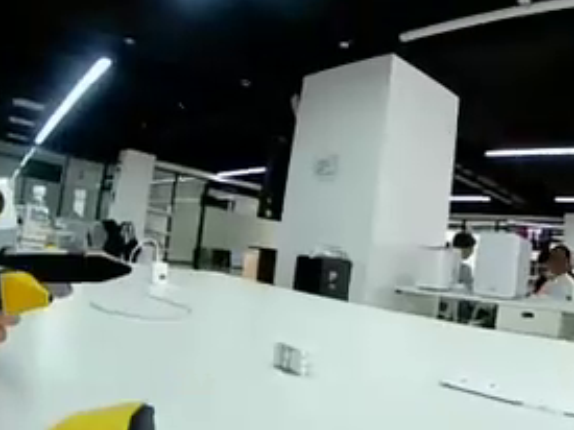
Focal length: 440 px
[INFO] Euclidean distance the surface at (x=520, y=42) to the surface at (x=464, y=117): 5.0 ft
[INFO] Euclidean the surface at (x=172, y=17)–the surface at (x=230, y=257): 8.9 ft
[INFO] the surface at (x=230, y=257) z distance from camera: 16.5 ft
[INFO] the surface at (x=176, y=161) distance to camera: 19.0 ft
[INFO] d(the surface at (x=176, y=161), the surface at (x=464, y=205)): 12.3 ft
[INFO] depth at the surface at (x=464, y=205): 16.4 ft
[INFO] camera depth of the surface at (x=570, y=28): 8.2 ft
[INFO] depth to the surface at (x=520, y=42): 9.4 ft
